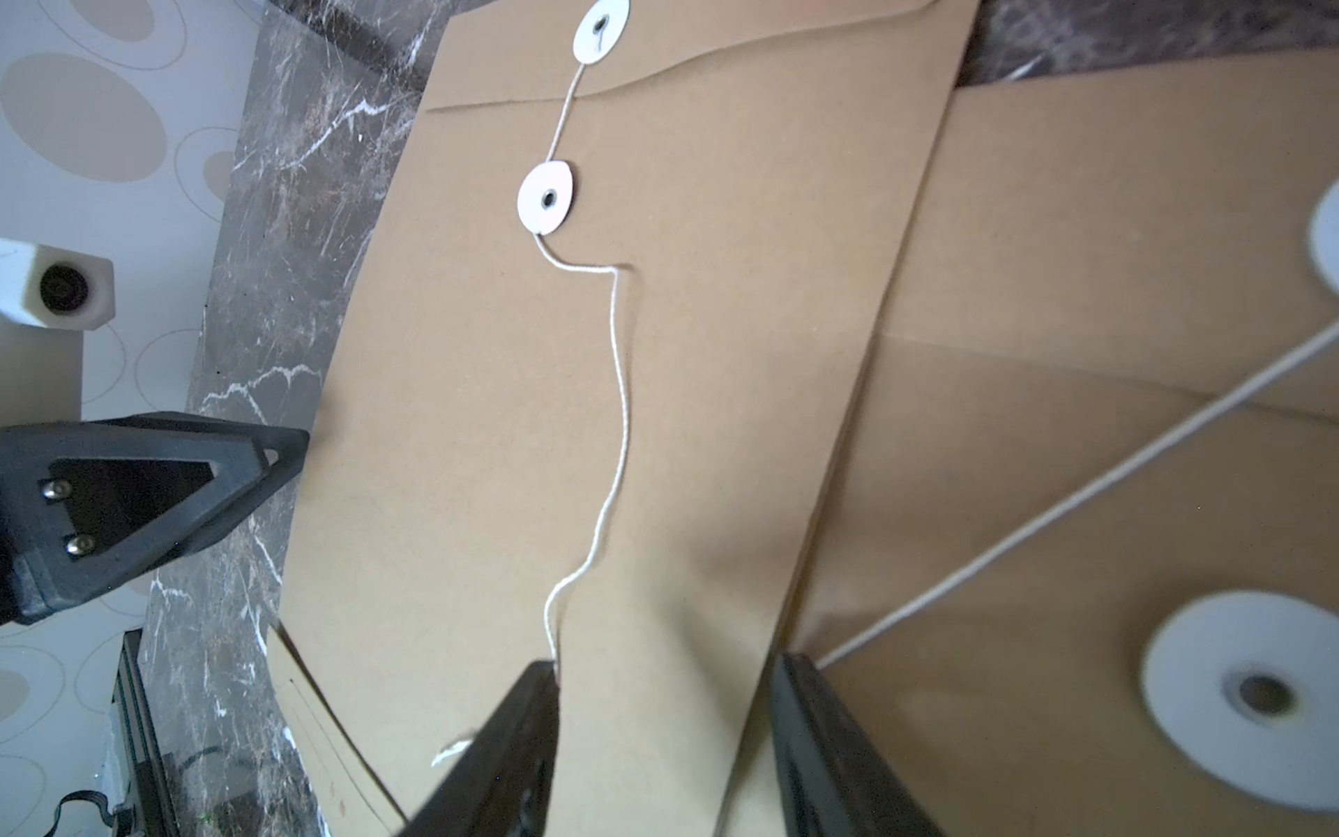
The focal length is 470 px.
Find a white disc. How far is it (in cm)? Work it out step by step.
Pixel: (546, 187)
Edge pixels: (545, 162), (545, 234)
Size in pixels = 234 − 162 = 72 px
Physical size ≈ 2.6 cm
Distance from the camera = focal length × physical size / size in pixels = 470 × 2.6 / 72 = 17.0 cm
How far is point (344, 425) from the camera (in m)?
0.236
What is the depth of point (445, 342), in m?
0.194
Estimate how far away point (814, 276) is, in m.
0.106
